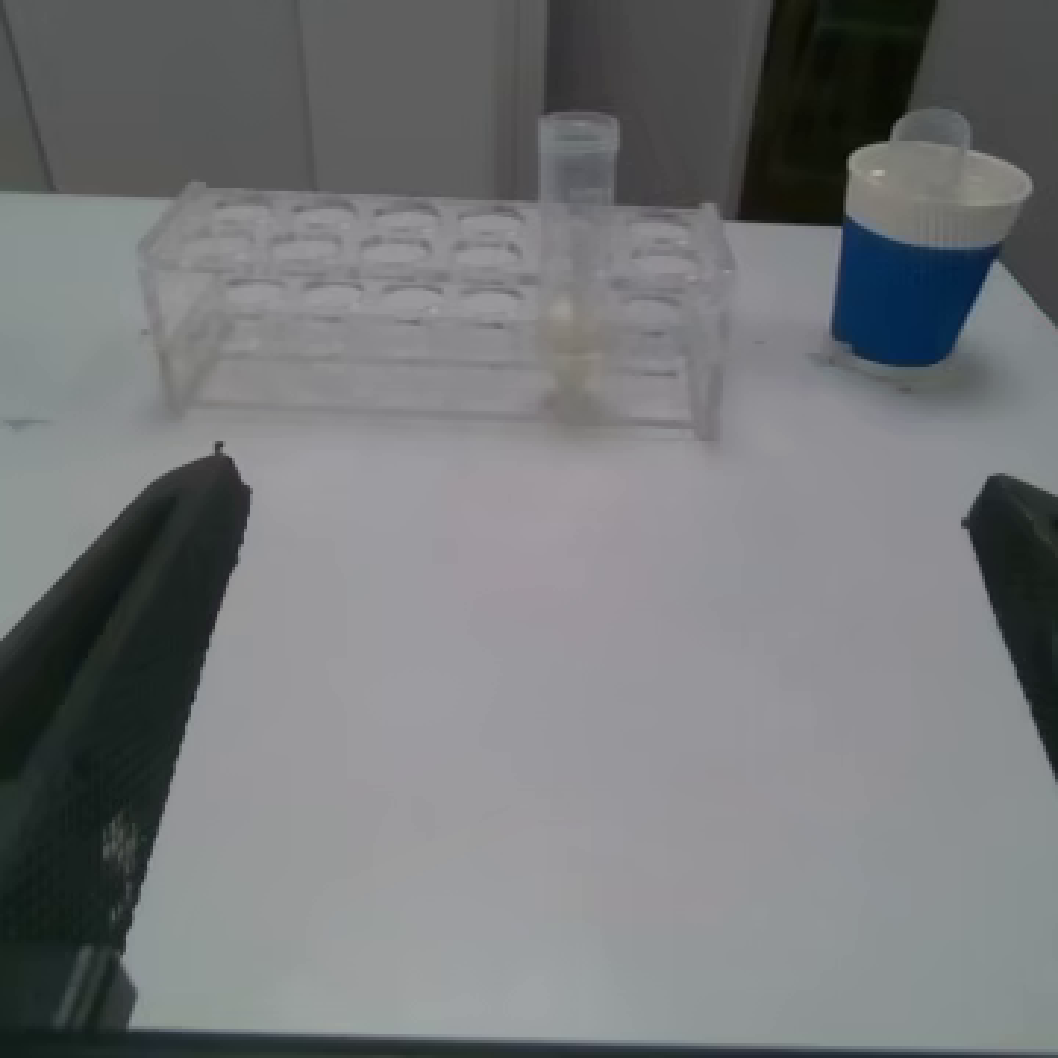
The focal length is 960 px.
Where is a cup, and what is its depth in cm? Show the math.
Position in the image: (936, 195)
Opposite edges: (847, 209), (985, 277)
Size in pixels = √((985 − 847)² + (277 − 209)²) = 154 px
Real size ≈ 6.7 cm
Distance = focal length × real size / size in pixels = 960 × 6.7 / 154 = 41.8 cm
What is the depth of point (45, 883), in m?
0.07
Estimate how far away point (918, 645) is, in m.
0.32
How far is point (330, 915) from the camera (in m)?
0.24
